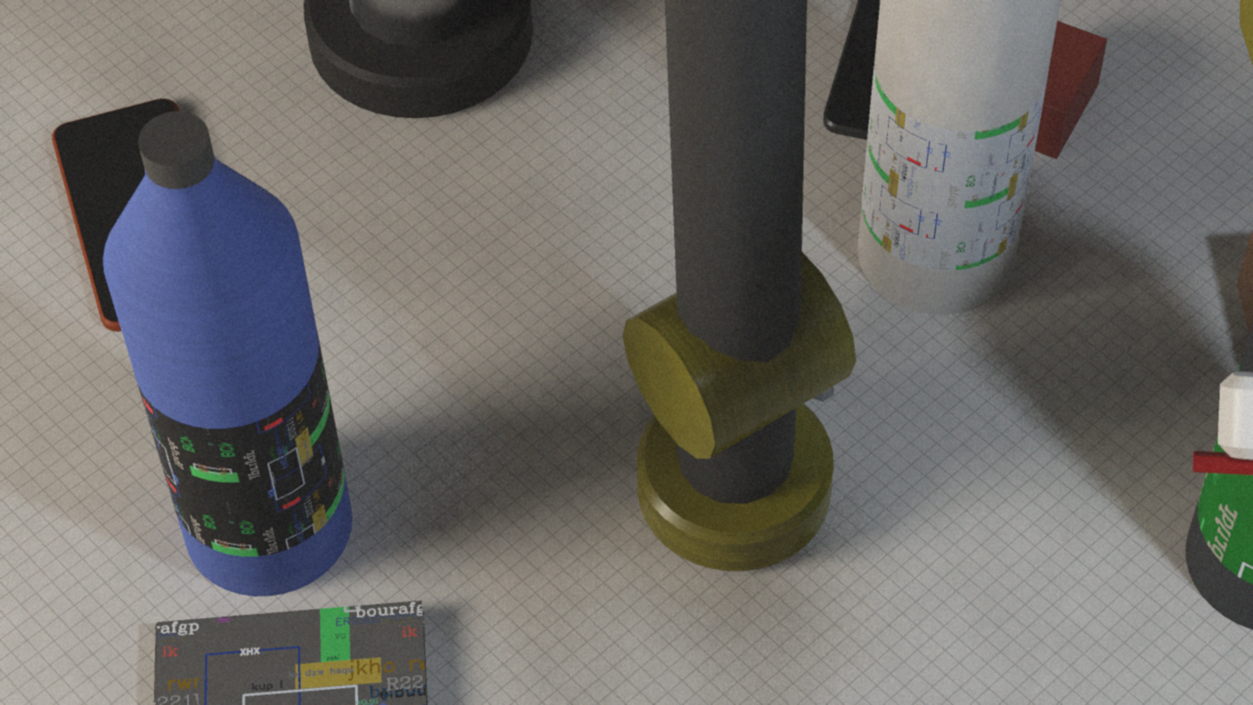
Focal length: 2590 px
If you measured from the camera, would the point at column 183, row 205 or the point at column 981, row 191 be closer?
The point at column 183, row 205.
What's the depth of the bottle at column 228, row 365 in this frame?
1.16m.
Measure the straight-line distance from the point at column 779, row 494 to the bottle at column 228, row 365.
0.31m.
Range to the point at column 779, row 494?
1.31m.
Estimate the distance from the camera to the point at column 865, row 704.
1.28m.
